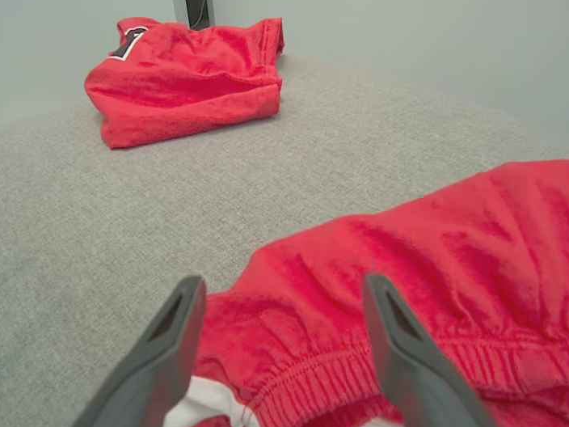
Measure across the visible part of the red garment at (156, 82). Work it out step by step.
Actual span ≈ 16.9 cm
Edges: (85, 82), (281, 82)
Span in pixels = 281 - 85 = 196 px
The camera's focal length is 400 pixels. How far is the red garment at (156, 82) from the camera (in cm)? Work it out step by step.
Depth = focal length × actual span / span in pixels = 400 × 16.9 / 196 = 34.5 cm
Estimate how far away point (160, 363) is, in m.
0.079
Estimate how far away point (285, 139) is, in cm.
31.3
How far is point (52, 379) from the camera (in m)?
0.191
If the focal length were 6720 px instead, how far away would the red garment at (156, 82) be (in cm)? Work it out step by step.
Depth = focal length × actual span / span in pixels = 6720 × 16.9 / 196 = 579.4 cm
